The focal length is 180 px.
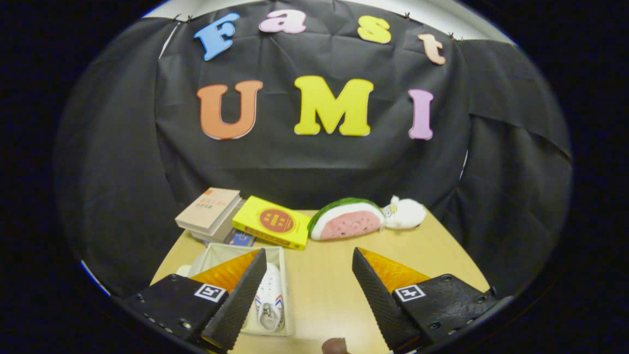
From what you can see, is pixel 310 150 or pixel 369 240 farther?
pixel 310 150

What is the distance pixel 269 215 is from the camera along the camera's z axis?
0.613 metres

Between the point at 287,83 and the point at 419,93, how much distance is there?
63.6 cm

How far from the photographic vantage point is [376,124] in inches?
28.80

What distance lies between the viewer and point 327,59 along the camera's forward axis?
597 mm

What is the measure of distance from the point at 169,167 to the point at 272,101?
0.688 meters

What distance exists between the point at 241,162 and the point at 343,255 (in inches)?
24.74

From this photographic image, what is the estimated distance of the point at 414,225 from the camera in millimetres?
603

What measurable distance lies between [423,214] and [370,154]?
0.391 m

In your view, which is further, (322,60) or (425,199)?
(425,199)

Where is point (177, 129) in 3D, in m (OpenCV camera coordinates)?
(-0.702, -0.278, 0.662)

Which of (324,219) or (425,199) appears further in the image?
(425,199)

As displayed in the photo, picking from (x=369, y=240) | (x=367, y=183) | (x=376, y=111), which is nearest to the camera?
(x=369, y=240)

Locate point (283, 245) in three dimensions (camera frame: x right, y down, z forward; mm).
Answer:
(-106, 270, 554)

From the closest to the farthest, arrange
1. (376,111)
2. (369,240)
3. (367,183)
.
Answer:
(369,240), (376,111), (367,183)

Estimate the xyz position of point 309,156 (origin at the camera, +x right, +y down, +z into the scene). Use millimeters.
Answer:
(-22, -106, 779)

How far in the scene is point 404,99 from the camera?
680mm

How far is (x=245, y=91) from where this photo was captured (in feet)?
2.113

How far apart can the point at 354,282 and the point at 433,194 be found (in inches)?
31.28

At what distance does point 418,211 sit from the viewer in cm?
60.7

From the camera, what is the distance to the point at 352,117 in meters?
0.714

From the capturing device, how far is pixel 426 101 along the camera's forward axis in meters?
0.677

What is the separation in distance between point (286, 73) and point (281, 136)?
0.327 metres
